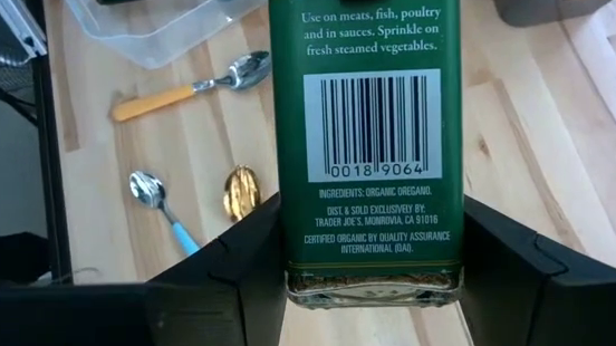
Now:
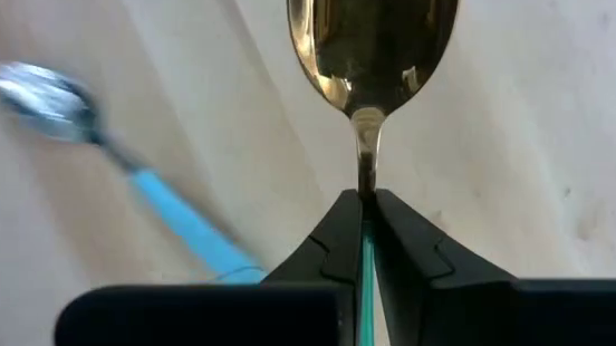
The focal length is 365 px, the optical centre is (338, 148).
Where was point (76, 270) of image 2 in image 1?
[133, 263]
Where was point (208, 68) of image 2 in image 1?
[214, 185]
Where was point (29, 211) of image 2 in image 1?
[121, 233]
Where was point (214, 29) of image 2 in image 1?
[220, 170]
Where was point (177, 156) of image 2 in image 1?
[193, 218]
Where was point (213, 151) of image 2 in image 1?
[208, 218]
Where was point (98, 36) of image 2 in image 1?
[174, 165]
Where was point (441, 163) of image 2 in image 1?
hidden
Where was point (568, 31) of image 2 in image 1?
hidden
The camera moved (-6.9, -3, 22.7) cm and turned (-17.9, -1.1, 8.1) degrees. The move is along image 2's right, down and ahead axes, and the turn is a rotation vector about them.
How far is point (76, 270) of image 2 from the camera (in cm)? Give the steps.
Match in image 1: (133, 263)
Lens distortion: small
Corrected for the turn = (133, 263) rotated by (17.9, 1.1, -8.1) degrees = (163, 170)
Disparity in y = 170 − 270 = -100 px
Pixels from centre = 170 − 148 = 22 px
Depth = (focal length × move down − pixels from centre × move ahead) / disparity = (365 × (-3) − 22 × 22.7) / (-100) = (-1095 − 499.4) / (-100) = -1594.4 / (-100) = 15.9 cm
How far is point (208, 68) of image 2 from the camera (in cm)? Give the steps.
Match in image 1: (214, 185)
Lens distortion: small
Corrected for the turn = (214, 185) rotated by (17.9, 1.1, -8.1) degrees = (219, 87)
Disparity in y = 87 − 68 = 19 px
Pixels from centre = 87 − 148 = -61 px
Depth = (focal length × move down − pixels from centre × move ahead) / disparity = (365 × (-3) − (-61) × 22.7) / 19 = (-1095 − (-1384.7)) / 19 = 289.7 / 19 = 15.2 cm
